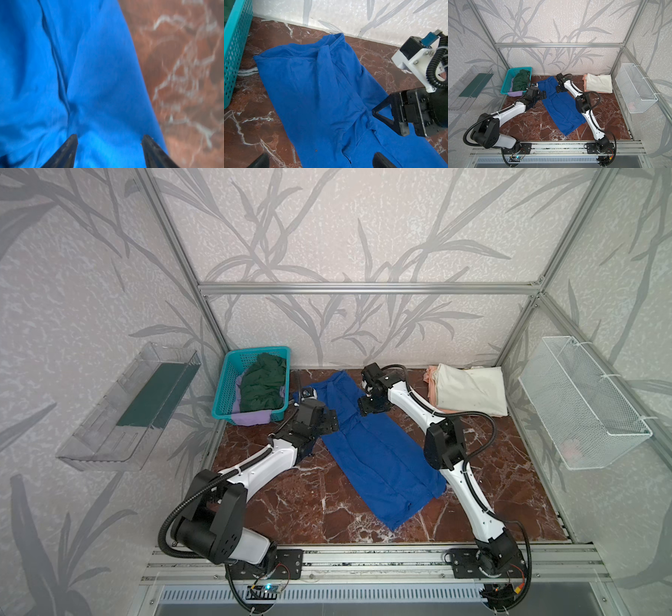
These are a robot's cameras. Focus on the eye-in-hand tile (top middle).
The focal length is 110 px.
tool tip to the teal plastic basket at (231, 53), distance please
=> roughly 22.5 centimetres
